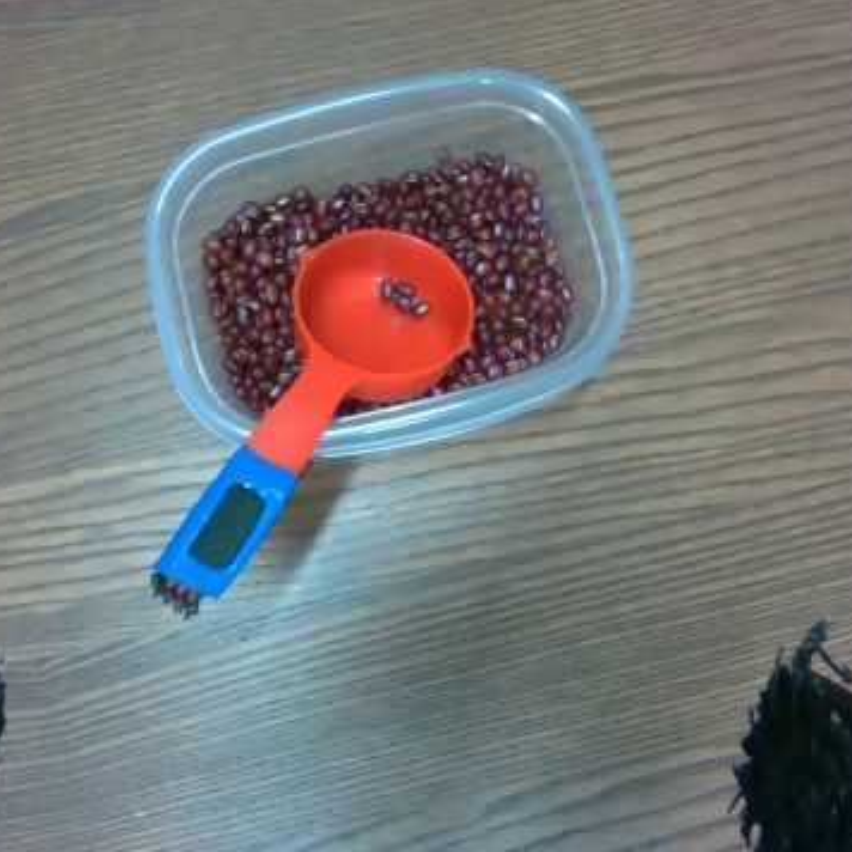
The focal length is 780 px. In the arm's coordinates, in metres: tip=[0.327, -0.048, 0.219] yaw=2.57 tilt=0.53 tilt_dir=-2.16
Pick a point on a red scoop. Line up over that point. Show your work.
Red scoop: at (379, 312)
Going straight down, the gripper lands at: (379, 559)
Error right in the image ≈ -0.001 m
Error up in the image ≈ 0.093 m
Image right, in the arm's axes = (cos(yaw), sin(yaw)) = (cos(2.57), sin(2.57)) = (-0.841, 0.541)
Image up, in the arm's axes = (-sin(yaw), cos(yaw)) = (-0.541, -0.841)
Move = error right · image right + error up · image up = -0.001 · (-0.841, 0.541) + 0.093 · (-0.541, -0.841) = (-0.049, -0.079) m
New position = tip + move = (0.327, -0.048) + (-0.049, -0.079) = (0.278, -0.127) m
Length of the move = √((-0.049)² + (-0.079)²) = 0.093 m
Already lined up (within 0.02 m)? 0.093 ≥ 0.02, so no
